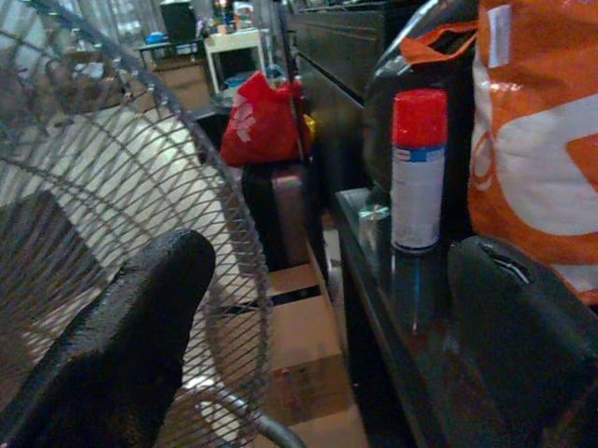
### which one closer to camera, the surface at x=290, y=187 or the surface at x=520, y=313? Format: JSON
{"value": "surface at x=520, y=313"}

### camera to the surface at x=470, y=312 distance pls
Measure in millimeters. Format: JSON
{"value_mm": 88}

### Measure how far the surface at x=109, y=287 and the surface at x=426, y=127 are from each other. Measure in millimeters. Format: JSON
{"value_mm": 405}

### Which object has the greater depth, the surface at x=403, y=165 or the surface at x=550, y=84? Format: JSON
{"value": "surface at x=403, y=165"}

